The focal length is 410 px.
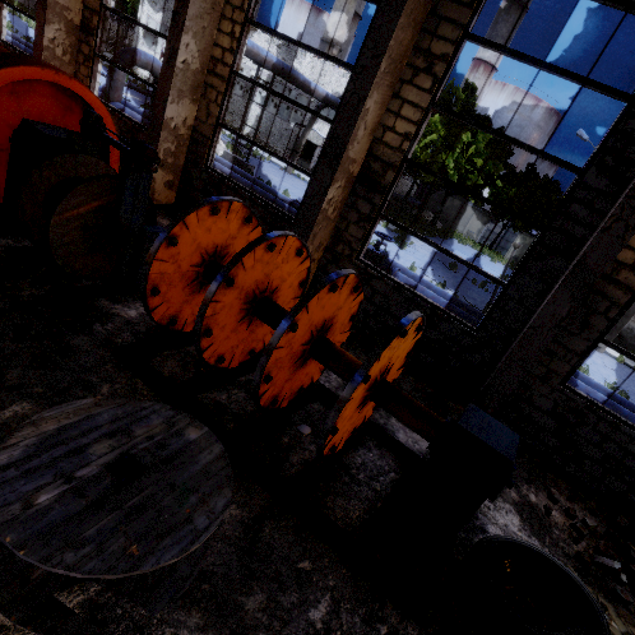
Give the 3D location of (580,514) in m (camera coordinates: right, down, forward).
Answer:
(4.30, 3.22, 6.17)

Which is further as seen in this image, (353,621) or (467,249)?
(467,249)

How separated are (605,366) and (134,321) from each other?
21190mm

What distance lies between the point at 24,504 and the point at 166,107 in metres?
9.03

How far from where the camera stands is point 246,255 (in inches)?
175

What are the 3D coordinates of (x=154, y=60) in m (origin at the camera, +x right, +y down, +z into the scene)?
(-6.05, -9.56, 16.64)

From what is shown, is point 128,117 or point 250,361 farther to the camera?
point 128,117

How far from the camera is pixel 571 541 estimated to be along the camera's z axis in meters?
5.47

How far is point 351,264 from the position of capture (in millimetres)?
8583

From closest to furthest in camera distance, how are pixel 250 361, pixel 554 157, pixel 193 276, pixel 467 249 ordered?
1. pixel 193 276
2. pixel 250 361
3. pixel 554 157
4. pixel 467 249

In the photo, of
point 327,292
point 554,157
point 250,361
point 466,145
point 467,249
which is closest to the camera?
point 327,292

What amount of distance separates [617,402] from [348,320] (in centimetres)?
881

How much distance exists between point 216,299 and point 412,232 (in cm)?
469

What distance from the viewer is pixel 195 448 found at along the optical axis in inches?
133

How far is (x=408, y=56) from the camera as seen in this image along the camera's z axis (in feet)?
24.5

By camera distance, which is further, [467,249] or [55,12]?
[467,249]

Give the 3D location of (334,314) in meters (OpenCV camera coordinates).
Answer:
(0.22, -0.02, 4.92)

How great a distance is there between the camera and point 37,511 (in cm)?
248

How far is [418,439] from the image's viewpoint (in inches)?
244

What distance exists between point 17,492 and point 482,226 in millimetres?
49035

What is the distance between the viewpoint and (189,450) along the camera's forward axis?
333 centimetres

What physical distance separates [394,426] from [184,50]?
341 inches

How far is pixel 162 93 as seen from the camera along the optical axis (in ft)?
30.9
